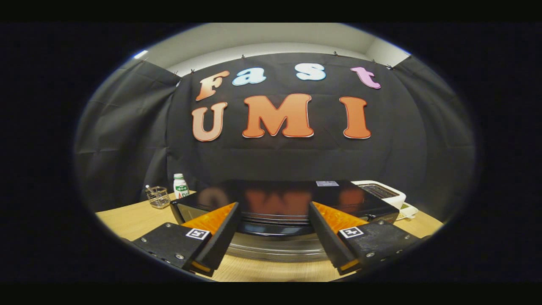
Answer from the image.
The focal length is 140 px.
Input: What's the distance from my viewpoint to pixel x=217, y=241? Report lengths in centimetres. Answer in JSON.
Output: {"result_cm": 8}
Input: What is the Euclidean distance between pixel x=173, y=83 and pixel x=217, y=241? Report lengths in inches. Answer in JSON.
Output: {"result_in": 63}
